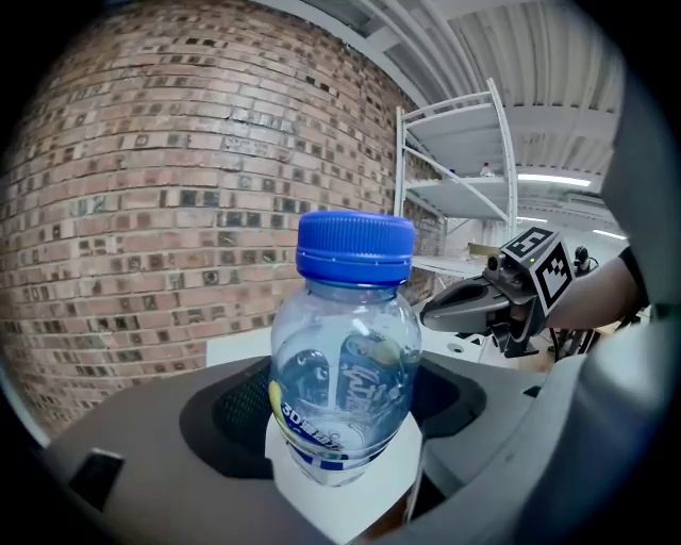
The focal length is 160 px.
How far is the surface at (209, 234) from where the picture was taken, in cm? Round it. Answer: 41 cm
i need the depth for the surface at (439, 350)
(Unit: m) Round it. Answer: 0.49 m
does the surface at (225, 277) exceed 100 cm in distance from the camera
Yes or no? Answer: No
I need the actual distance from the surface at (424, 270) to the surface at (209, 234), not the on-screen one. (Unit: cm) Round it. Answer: 153 cm
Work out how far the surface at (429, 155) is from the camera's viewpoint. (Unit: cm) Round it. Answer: 104 cm
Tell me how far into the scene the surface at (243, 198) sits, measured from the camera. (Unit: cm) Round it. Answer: 45 cm
